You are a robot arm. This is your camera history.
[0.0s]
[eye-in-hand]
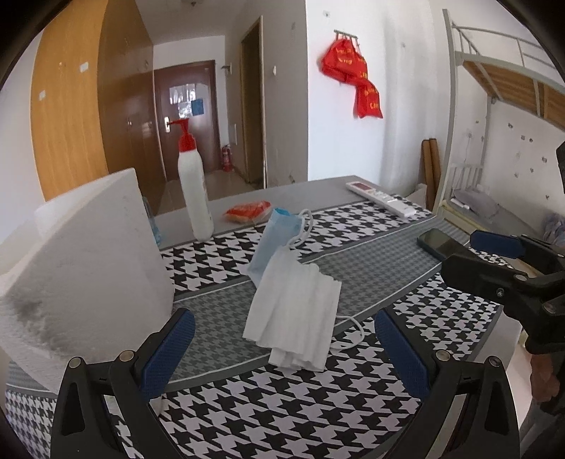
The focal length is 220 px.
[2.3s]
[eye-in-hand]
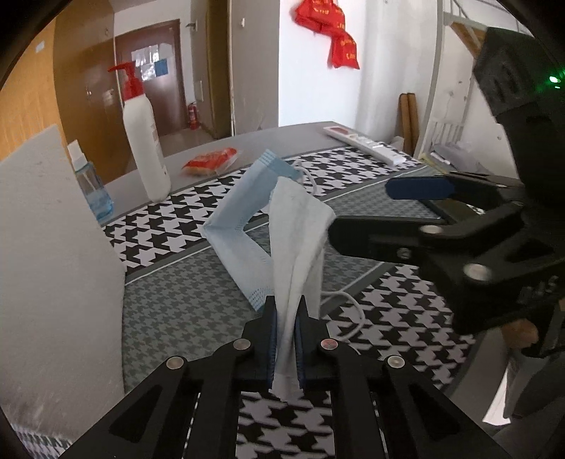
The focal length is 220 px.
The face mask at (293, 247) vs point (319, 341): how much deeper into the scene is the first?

4.2 centimetres

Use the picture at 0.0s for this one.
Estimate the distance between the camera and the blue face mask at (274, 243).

23.9 centimetres

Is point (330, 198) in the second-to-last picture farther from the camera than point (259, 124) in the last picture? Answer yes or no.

no

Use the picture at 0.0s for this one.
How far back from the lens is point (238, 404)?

14.3 centimetres

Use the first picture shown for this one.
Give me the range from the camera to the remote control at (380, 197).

43.8 centimetres

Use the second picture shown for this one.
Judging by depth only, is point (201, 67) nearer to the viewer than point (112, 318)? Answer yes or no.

no

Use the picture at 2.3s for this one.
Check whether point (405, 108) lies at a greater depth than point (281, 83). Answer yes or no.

yes

